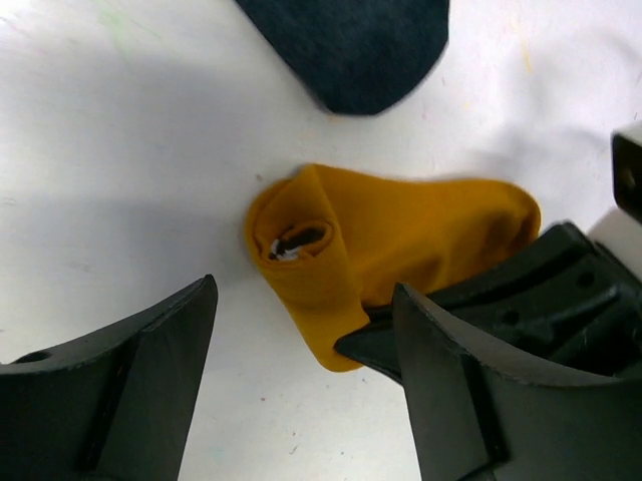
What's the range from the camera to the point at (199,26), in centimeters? ~13.8 centimeters
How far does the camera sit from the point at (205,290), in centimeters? ~13.3 centimeters
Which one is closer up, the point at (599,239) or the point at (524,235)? the point at (599,239)
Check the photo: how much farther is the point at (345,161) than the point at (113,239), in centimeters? ~4.2 centimeters
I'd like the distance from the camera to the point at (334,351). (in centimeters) ~20.0 centimeters
